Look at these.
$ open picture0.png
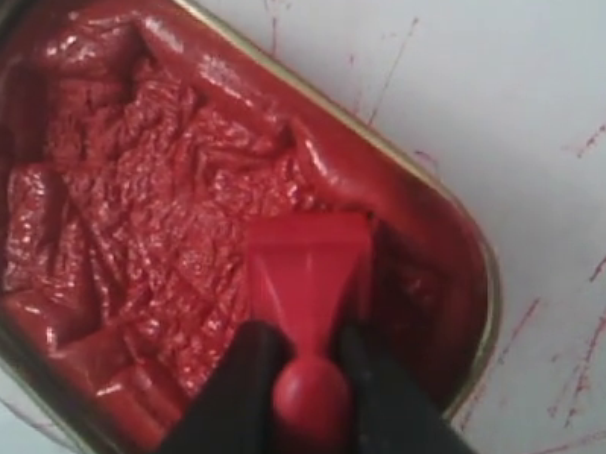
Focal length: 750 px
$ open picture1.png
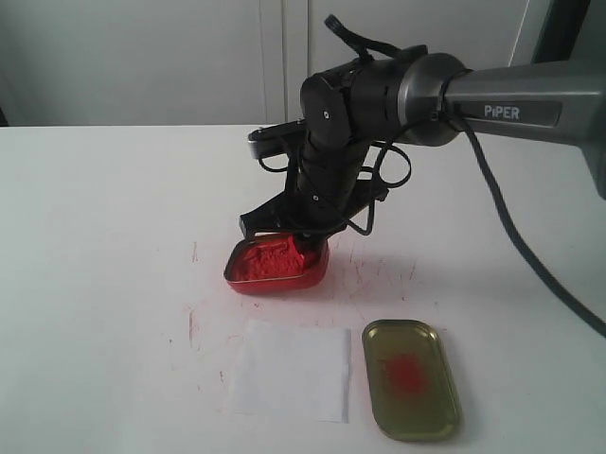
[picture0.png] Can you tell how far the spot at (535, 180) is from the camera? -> Close to 0.180 metres.
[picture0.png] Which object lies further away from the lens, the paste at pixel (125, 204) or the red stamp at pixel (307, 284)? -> It would be the paste.
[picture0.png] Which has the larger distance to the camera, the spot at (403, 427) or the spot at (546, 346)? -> The spot at (546, 346), it's more distant.
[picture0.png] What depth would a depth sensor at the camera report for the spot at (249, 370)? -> Approximately 0.108 metres.
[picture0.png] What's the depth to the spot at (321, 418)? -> About 0.098 metres.
